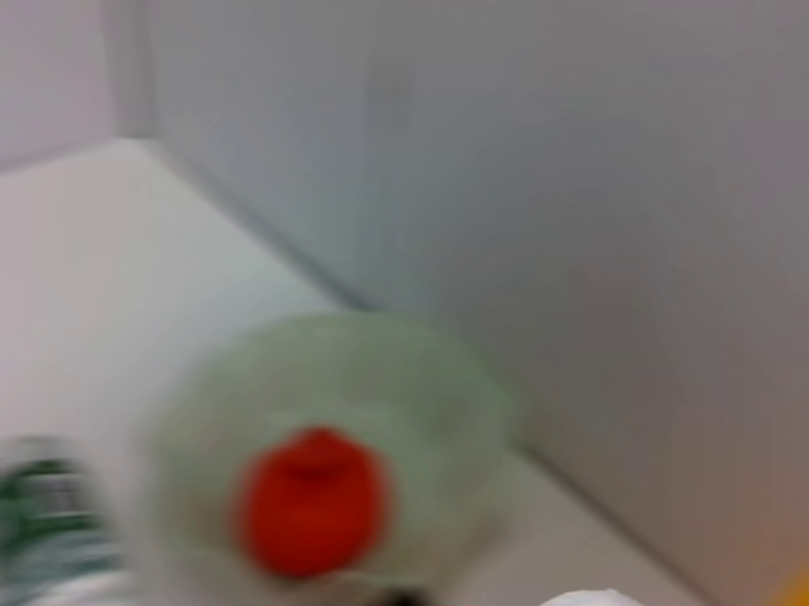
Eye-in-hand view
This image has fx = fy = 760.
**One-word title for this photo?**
Tabletop

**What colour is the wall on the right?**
The wall on the right is grey.

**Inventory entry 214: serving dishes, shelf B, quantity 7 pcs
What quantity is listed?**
7 pcs

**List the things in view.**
Round red object, pale green dish, green and white item, grey wall, white surface

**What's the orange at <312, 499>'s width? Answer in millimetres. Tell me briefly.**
Approximately 86 mm.

